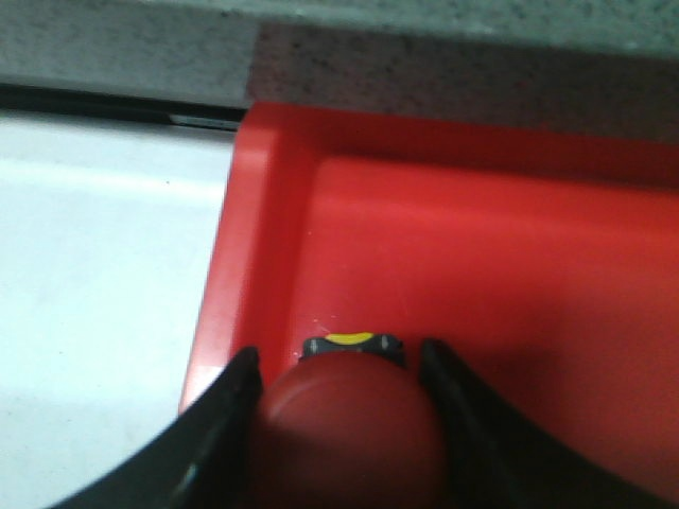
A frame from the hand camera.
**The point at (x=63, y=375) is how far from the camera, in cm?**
18.4 cm

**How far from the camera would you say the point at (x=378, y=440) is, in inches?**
3.5 in

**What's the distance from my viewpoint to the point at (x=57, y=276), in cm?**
19.2 cm

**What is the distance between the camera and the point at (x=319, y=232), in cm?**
19.1 cm

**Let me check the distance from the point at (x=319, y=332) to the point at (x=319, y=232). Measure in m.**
0.036 m

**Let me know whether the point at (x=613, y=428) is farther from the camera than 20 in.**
no

